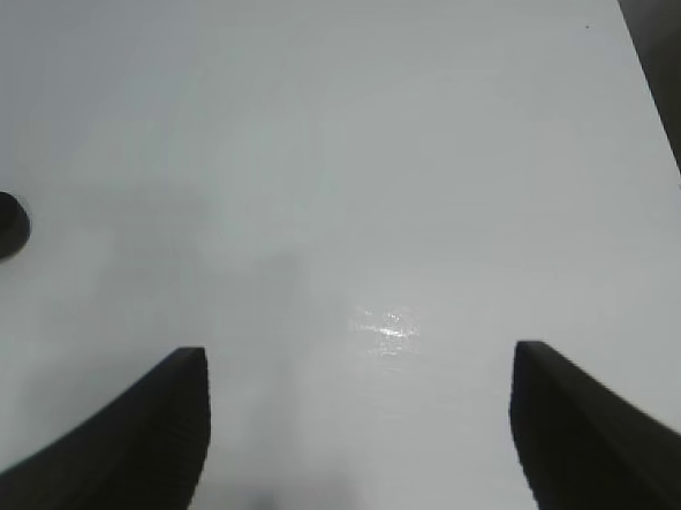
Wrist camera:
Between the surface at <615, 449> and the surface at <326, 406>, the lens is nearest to the surface at <615, 449>.
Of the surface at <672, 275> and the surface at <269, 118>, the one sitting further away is the surface at <269, 118>.
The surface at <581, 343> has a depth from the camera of 0.38 m.
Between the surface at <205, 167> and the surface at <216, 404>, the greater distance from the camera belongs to the surface at <205, 167>.
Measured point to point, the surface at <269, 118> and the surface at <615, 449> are 0.43 m apart.
